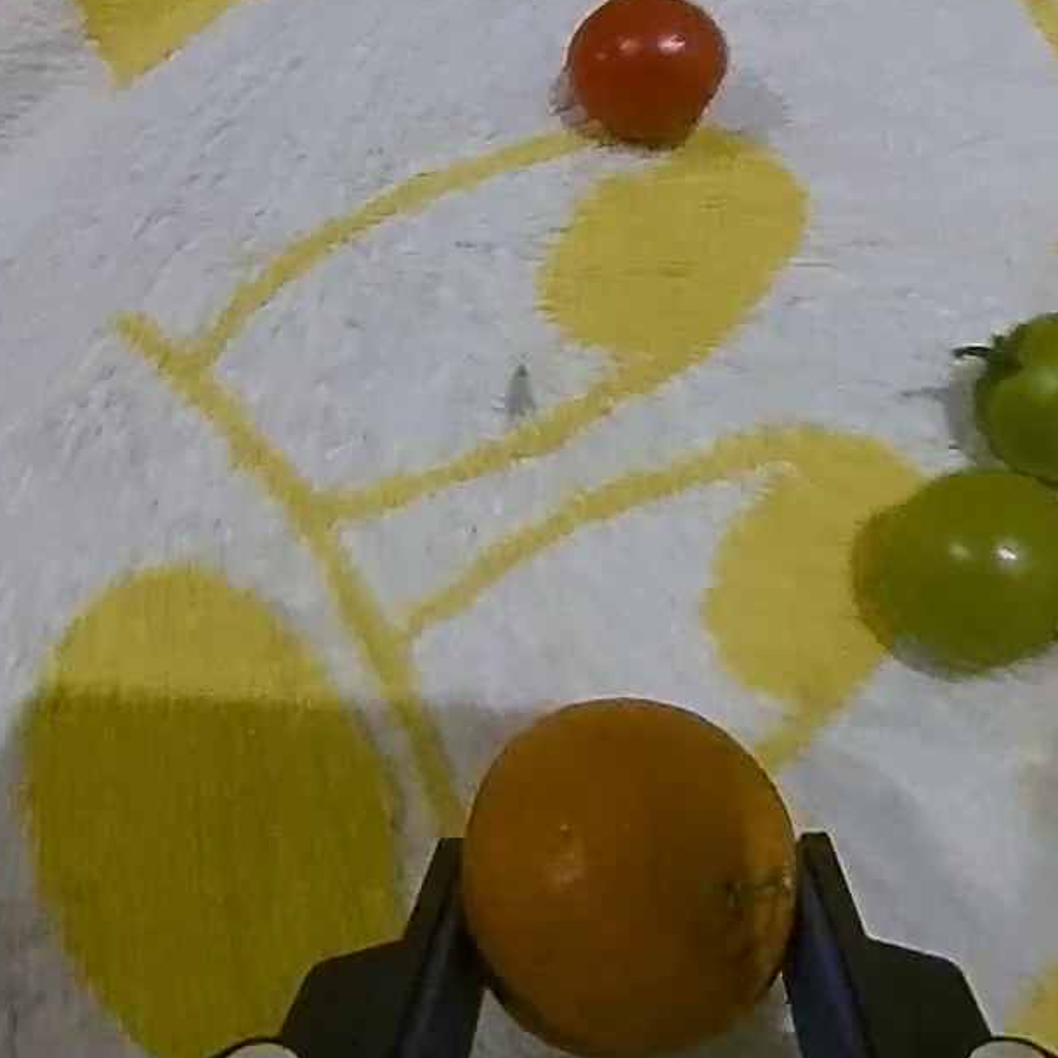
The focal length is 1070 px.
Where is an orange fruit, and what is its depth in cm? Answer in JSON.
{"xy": [628, 855], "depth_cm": 9.8}
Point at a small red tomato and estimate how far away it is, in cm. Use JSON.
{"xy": [647, 56], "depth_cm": 16.8}
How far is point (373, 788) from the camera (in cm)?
14.3
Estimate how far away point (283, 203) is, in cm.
17.0
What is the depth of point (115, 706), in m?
0.14
